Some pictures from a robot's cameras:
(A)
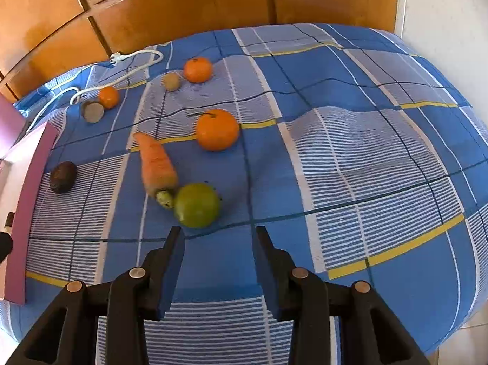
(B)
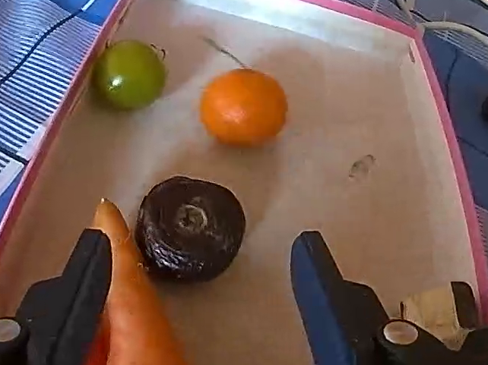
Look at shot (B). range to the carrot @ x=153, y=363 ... 12.5 centimetres
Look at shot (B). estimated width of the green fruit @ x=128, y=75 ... 3.4 centimetres
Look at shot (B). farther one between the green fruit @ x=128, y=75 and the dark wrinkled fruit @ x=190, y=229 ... the green fruit
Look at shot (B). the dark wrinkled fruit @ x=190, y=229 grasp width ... 4.0 centimetres
